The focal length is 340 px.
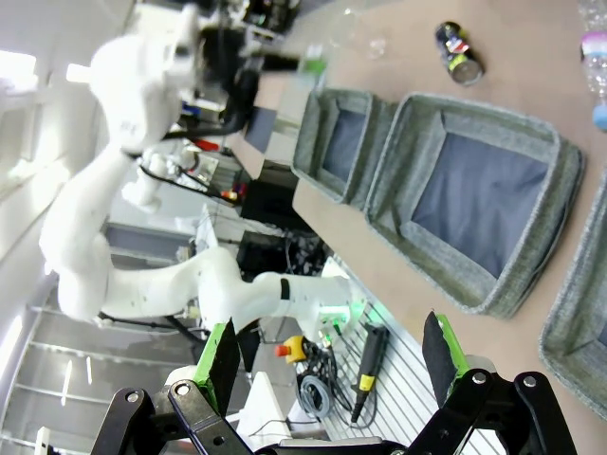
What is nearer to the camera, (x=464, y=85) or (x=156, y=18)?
(x=464, y=85)

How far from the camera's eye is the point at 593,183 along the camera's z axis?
0.283m

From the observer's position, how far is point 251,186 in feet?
6.142

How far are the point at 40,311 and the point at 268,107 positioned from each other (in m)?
3.231

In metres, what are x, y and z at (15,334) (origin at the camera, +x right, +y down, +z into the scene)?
(-2.784, 0.957, 2.428)

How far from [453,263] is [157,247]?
5.095 m

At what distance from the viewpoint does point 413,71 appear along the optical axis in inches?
23.55

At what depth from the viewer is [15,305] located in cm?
244.2

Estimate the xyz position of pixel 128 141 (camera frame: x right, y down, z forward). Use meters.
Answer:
(-0.271, -0.145, 0.482)

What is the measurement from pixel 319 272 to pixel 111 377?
7.453 feet

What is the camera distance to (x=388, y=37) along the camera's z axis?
2.264 ft

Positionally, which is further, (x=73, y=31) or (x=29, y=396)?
(x=73, y=31)

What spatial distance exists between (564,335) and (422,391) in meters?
0.447

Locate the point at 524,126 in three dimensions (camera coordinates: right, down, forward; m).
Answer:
(0.256, -0.126, 0.332)

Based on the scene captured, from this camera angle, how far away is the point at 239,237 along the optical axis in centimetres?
308.0

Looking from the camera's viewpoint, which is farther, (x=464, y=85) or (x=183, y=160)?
(x=183, y=160)

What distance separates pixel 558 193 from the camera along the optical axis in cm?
28.0

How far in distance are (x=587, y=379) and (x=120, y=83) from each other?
669mm

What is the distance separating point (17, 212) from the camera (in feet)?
7.839

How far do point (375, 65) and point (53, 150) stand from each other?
3.792 m

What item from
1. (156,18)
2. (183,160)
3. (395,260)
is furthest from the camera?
(156,18)

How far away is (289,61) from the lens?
443 millimetres

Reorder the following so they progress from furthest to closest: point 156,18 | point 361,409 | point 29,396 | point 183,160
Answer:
point 156,18, point 29,396, point 183,160, point 361,409
